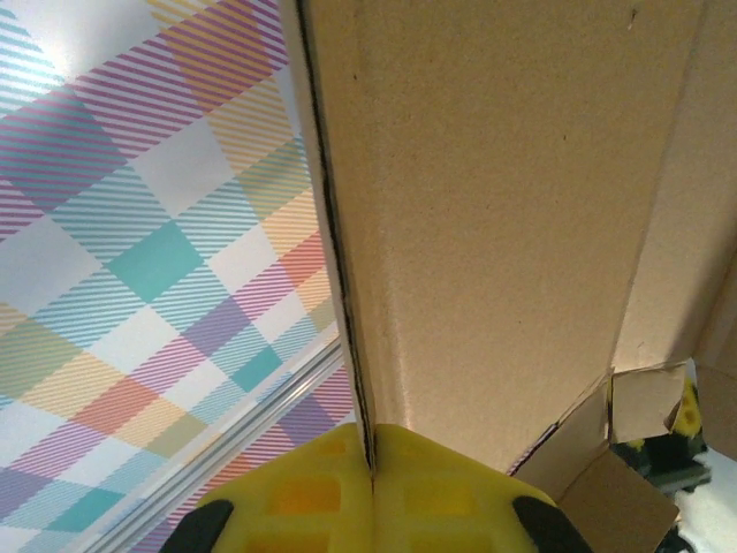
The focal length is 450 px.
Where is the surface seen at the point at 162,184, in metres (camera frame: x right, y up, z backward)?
(-0.212, 0.099, -0.477)

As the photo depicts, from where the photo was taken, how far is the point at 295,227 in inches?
25.94

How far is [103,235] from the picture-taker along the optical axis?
46.7cm

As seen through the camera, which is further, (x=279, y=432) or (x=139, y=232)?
(x=279, y=432)

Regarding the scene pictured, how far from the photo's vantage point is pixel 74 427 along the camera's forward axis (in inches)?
23.91

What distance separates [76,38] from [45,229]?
0.176m

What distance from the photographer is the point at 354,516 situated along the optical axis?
60 mm

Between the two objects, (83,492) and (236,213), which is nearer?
(236,213)

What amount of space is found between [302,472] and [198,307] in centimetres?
59.7

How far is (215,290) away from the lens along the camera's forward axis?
63.0 centimetres

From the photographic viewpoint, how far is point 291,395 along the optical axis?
929mm

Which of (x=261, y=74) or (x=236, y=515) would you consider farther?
(x=261, y=74)

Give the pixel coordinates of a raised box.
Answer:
(495, 207)

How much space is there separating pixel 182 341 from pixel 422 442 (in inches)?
24.89

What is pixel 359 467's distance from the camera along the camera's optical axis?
0.238ft

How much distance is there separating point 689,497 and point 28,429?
79.7cm

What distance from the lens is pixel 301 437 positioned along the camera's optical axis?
0.893 metres

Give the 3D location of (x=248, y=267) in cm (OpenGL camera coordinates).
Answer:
(-16.4, 1.5, -64.6)
